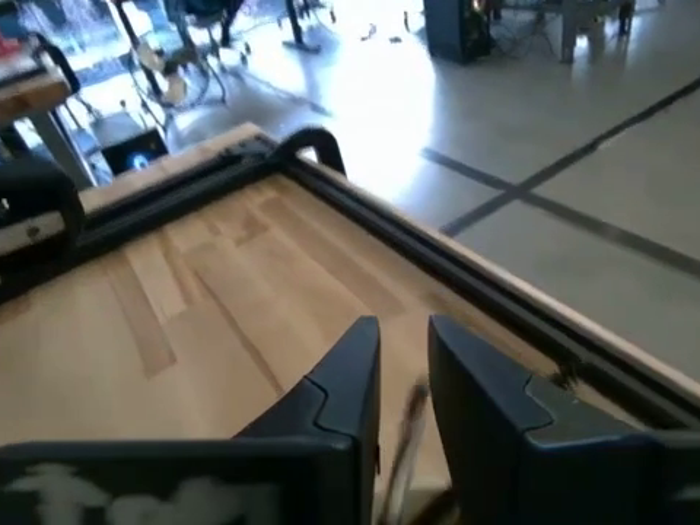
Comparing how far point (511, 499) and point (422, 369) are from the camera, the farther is point (422, 369).
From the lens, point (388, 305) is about 344 mm away.
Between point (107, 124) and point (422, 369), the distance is 2229 mm.
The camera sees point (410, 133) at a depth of 2496 mm.
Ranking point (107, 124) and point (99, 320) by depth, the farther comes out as point (107, 124).
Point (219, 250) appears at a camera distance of 448 mm.
